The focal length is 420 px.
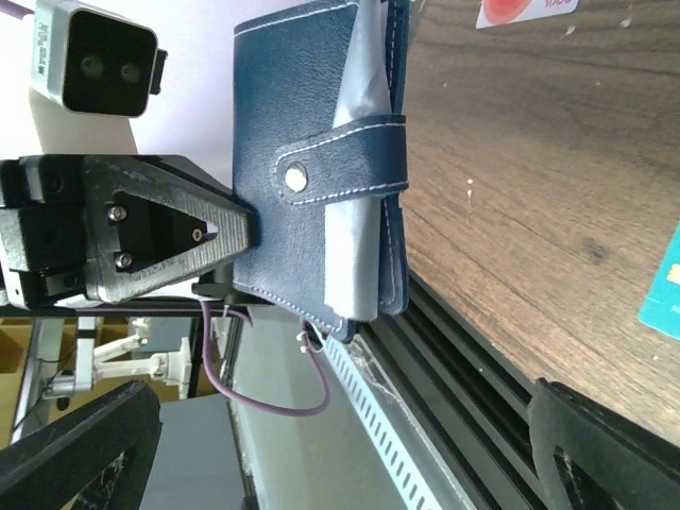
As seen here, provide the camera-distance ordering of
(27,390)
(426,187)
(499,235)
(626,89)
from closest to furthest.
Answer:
(626,89)
(499,235)
(426,187)
(27,390)

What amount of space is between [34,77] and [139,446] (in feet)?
0.553

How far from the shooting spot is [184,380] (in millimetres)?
1383

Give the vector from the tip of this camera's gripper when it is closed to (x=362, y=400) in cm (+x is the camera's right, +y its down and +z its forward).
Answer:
(2.4, 11.3, 32.6)

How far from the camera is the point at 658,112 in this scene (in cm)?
19.9

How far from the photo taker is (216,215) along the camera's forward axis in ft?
0.546

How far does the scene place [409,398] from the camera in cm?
35.5

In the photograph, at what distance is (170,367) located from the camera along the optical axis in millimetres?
1380

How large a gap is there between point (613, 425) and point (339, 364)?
16.39 inches

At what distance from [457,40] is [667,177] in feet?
0.669

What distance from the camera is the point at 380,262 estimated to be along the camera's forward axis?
5.14 inches

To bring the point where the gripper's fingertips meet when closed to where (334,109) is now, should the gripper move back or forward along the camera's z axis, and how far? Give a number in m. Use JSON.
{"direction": "forward", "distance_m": 0.033}

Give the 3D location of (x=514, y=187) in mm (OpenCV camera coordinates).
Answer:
(117, -45, 273)

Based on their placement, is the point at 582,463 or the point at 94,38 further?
the point at 94,38

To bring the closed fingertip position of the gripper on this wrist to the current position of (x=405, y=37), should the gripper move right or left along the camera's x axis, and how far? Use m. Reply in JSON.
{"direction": "right", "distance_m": 0.019}

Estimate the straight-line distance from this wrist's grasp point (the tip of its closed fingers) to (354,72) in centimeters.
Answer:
8.8

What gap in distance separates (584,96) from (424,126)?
14.8cm

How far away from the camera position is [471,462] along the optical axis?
0.289m

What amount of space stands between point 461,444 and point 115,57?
0.315 meters

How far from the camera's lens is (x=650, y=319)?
7.74 inches

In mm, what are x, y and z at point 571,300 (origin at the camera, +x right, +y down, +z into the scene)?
(132, 26, 234)

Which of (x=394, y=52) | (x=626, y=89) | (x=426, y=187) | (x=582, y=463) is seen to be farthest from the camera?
(x=426, y=187)

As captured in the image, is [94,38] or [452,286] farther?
[452,286]

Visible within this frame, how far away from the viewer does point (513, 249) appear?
0.271m

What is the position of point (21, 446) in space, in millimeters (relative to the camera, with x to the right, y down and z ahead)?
(-48, 29, 63)

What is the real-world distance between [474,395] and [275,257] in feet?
0.686

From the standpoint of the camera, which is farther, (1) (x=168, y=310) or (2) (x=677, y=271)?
(1) (x=168, y=310)
